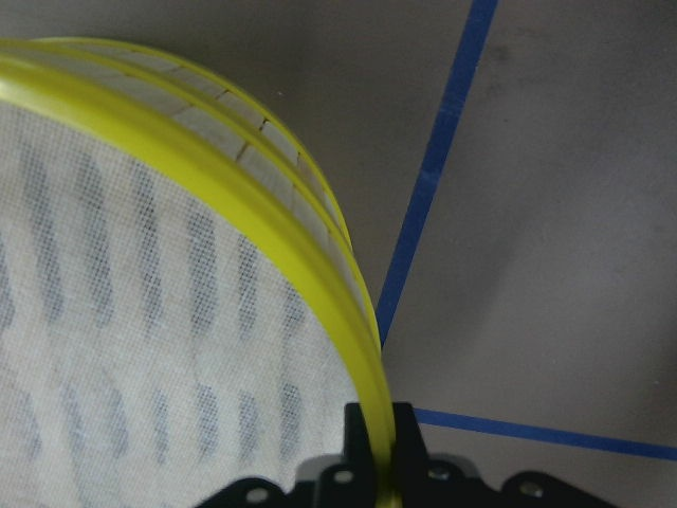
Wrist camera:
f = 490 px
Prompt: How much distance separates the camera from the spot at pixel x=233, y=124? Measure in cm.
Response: Roughly 13.6 centimeters from the viewpoint.

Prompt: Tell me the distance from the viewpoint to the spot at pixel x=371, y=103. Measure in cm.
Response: 20.8 centimeters, roughly.

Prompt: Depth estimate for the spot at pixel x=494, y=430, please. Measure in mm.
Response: Depth: 288 millimeters.

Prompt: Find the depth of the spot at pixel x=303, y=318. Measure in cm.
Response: The spot at pixel x=303, y=318 sits about 14.3 centimeters away.

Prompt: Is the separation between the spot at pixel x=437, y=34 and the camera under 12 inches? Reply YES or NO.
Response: YES

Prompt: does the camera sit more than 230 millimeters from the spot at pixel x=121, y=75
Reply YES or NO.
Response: NO

